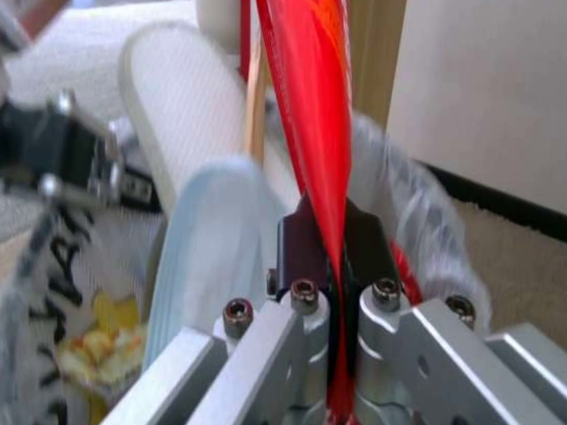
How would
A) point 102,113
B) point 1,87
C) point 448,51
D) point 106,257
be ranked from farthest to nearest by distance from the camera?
point 102,113, point 448,51, point 106,257, point 1,87

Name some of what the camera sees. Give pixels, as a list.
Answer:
- long red wrapper (314, 120)
- yellow wrapper (109, 343)

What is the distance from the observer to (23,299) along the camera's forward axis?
6.31 inches

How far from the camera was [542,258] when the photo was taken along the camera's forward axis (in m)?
0.749

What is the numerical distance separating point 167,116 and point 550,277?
832mm

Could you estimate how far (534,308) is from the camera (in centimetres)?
64.1

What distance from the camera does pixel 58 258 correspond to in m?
0.187

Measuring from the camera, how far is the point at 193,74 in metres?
0.245

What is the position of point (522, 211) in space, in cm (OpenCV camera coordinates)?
(62.2, -0.3, 84.2)

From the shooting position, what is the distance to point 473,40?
31.47 inches

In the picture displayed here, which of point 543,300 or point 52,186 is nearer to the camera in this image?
point 52,186

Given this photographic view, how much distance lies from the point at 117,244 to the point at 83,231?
0.070 feet

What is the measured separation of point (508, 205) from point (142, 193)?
3.044ft

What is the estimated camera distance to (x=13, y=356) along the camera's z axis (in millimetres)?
147

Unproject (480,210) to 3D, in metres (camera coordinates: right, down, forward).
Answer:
(0.528, -0.004, 0.873)

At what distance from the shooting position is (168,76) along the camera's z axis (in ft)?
0.767

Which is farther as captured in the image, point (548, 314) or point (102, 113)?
point (102, 113)

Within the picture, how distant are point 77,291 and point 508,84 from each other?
93.1 cm
